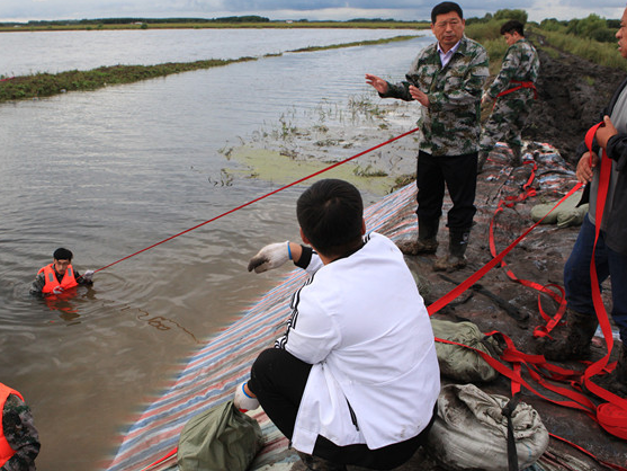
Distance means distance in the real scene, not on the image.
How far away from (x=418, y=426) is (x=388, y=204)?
604 cm

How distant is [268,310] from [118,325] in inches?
70.5

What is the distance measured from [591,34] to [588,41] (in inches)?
591

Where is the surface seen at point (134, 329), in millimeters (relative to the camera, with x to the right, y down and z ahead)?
(-2031, 1061, 5402)

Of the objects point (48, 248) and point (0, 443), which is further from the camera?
point (48, 248)

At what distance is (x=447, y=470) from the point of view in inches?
94.2

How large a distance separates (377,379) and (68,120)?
60.0ft

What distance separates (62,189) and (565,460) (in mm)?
9935

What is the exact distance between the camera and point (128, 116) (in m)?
17.8

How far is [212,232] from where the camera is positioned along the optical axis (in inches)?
309

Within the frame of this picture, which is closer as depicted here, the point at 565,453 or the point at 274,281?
the point at 565,453

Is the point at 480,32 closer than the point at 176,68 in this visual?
No

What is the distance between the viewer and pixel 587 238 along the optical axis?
316 cm

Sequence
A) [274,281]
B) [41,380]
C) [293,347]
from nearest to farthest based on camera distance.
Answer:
[293,347] < [41,380] < [274,281]

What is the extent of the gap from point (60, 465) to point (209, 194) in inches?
262

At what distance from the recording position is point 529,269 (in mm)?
4780

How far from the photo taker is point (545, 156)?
8122 millimetres

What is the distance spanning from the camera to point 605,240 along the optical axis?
3.02m

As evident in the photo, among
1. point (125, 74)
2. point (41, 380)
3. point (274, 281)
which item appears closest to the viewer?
point (41, 380)

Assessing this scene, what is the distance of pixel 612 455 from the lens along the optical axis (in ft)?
8.75

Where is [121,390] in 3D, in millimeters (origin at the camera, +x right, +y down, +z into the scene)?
(-1801, 1440, 4470)

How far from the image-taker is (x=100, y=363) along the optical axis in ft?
15.8

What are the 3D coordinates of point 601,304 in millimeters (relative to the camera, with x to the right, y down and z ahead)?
(1657, 394, 2980)
